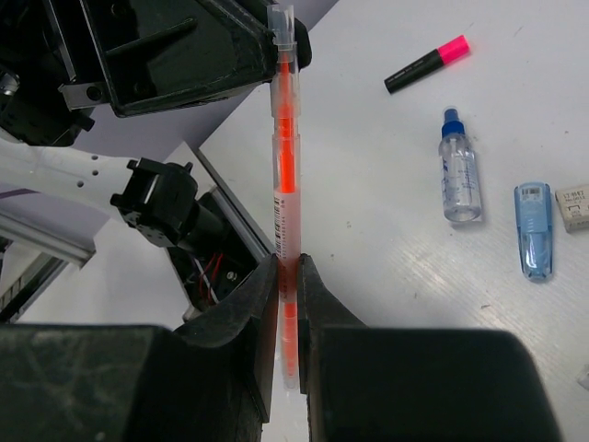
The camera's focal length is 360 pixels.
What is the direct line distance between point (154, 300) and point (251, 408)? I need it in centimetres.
50.8
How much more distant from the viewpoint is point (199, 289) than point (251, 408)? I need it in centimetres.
41.1
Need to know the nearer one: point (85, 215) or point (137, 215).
point (137, 215)
